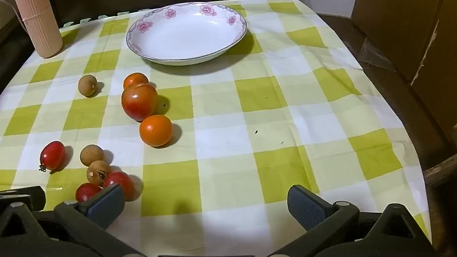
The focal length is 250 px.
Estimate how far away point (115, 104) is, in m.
0.304
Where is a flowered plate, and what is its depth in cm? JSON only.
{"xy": [191, 32], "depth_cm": 38.8}
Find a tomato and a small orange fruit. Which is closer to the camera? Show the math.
Tomato: at (139, 97), depth ~ 26.2 cm
Small orange fruit: at (136, 78), depth ~ 29.4 cm
Depths: 26.2 < 29.4
Closer: tomato
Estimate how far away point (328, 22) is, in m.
0.873
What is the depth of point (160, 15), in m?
0.402
